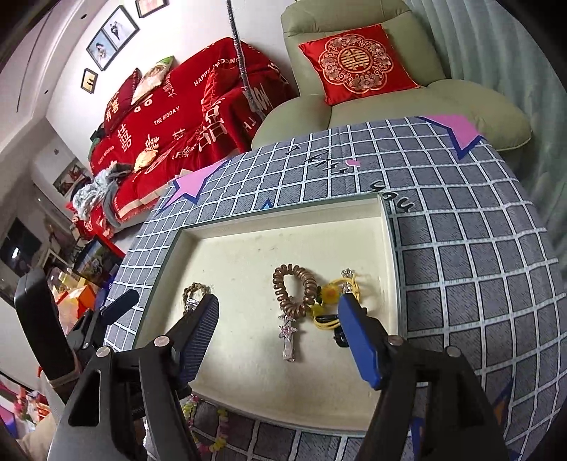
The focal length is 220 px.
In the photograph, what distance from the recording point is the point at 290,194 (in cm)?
31.0

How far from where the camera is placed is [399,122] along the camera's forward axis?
0.313 m

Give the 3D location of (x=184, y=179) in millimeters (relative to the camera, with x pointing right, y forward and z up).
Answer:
(-254, 541, 172)

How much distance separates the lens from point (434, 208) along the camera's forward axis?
19.9 centimetres

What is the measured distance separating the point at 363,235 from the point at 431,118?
12.28 inches

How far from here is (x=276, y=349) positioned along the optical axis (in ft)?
0.607

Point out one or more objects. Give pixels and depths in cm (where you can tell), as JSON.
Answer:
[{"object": "yellow cord", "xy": [335, 294]}, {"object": "coil hair tie", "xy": [294, 287]}, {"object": "star hair clip", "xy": [288, 337], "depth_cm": 18.1}]

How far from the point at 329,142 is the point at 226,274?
11.06 inches

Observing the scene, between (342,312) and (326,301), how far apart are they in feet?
0.258

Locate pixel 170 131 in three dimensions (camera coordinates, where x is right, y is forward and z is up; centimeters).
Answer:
(-84.1, 141.4, 87.4)

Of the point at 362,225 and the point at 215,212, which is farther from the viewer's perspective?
the point at 215,212

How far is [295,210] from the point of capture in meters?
0.245

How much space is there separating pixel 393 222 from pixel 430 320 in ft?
0.370

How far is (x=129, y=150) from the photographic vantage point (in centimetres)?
162.9

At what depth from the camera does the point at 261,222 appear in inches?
10.72

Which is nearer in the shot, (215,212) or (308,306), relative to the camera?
(308,306)

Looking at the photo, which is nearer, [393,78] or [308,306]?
[308,306]

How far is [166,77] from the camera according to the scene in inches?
44.89
